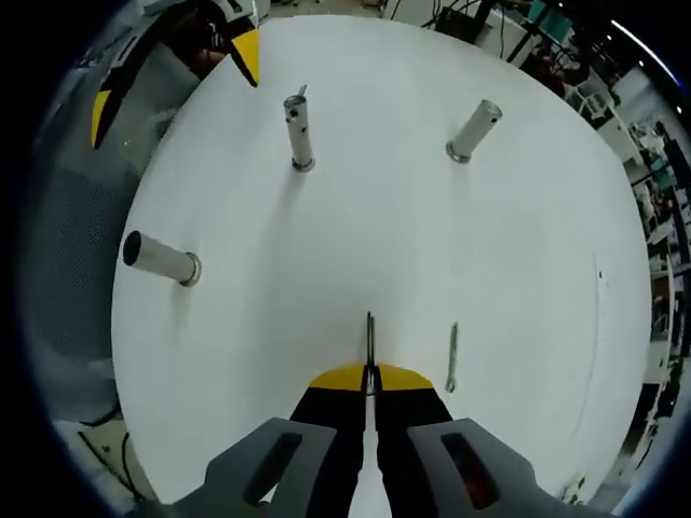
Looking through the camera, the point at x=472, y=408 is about 6in away.
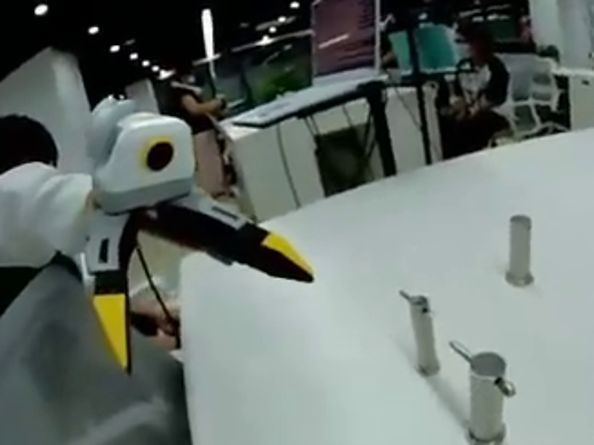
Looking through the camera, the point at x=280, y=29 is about 198in away.
